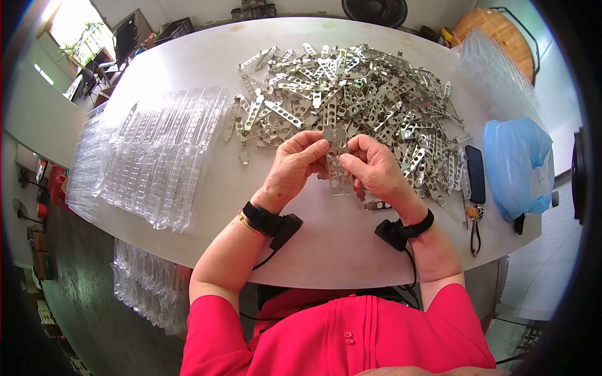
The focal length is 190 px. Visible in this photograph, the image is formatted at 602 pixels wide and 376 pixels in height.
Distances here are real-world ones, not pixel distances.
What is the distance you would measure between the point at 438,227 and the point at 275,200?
0.290 m

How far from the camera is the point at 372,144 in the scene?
28.1 cm

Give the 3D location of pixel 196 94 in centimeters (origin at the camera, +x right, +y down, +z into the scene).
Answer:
(-25.8, -21.8, 43.5)

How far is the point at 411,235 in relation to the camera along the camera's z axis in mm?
267

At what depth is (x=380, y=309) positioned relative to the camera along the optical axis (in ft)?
0.719

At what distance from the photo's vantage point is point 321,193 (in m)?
0.380

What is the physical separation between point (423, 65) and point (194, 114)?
0.745 metres

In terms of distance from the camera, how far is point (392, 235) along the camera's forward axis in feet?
1.020

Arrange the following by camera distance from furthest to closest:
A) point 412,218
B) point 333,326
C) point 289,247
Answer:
point 289,247 → point 412,218 → point 333,326

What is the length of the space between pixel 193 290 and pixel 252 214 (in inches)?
7.23

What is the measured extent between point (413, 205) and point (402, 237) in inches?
3.32

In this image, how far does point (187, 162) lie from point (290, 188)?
0.242 m

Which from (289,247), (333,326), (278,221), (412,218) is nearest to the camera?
(333,326)

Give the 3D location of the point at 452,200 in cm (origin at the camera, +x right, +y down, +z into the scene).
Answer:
(38.9, 5.9, 34.8)

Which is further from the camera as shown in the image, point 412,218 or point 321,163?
point 321,163

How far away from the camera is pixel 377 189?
264mm

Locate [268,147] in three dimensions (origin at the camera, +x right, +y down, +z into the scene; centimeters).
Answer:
(-5.5, -6.3, 41.6)

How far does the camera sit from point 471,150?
1.207 ft

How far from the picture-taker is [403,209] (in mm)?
260

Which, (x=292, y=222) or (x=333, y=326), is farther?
(x=292, y=222)

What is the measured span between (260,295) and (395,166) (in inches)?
18.42

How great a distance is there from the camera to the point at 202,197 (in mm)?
385

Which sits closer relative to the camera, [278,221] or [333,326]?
[333,326]
